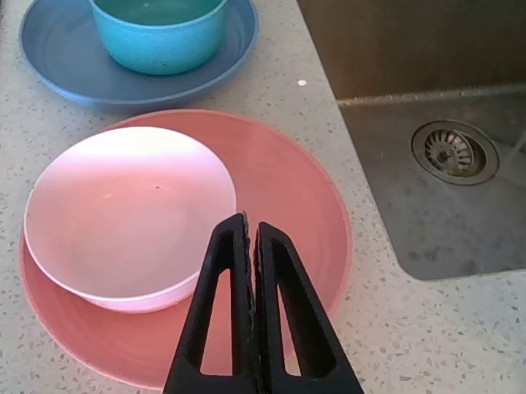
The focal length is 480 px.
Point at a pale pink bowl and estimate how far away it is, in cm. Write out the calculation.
Position in the image: (131, 198)
Edges: (83, 297), (170, 130)
Size in pixels = sqrt((170 - 83)^2 + (297 - 130)^2) = 188 px
True size ≈ 12.1 cm
Depth = focal length * true size / size in pixels = 480 * 12.1 / 188 = 30.9 cm
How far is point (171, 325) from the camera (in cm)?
29.6
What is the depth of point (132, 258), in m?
0.318
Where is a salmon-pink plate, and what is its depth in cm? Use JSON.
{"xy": [118, 342], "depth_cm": 28.6}
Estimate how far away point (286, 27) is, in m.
0.451
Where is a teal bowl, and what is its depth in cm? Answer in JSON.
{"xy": [131, 9], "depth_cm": 43.7}
